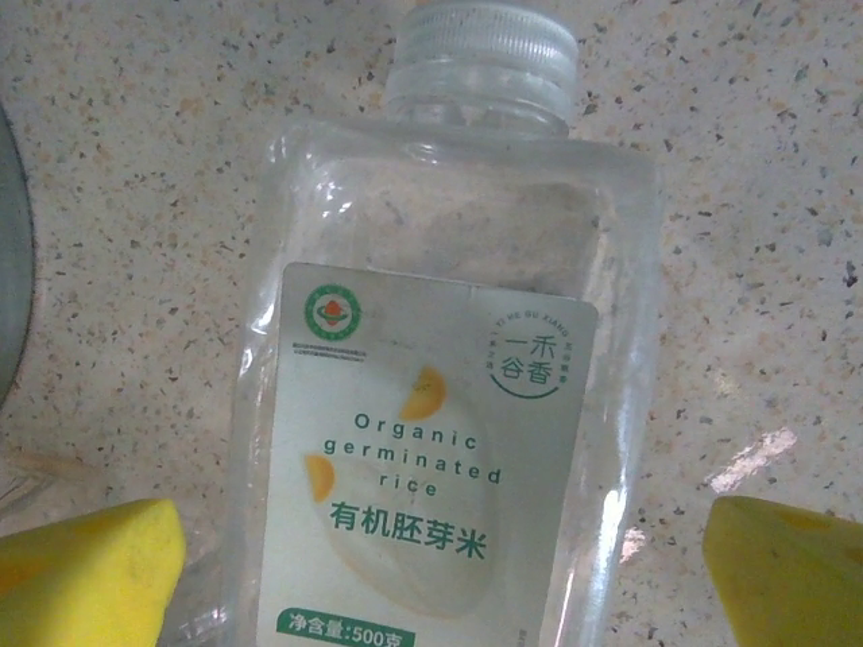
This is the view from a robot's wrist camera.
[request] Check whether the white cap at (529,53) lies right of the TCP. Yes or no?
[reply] yes
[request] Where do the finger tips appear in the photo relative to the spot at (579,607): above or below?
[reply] above
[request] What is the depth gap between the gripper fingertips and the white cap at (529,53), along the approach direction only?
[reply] 80 mm
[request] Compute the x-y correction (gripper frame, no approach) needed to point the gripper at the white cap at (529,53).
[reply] 22 mm to the right, 76 mm up
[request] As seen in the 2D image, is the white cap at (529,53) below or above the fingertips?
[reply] above
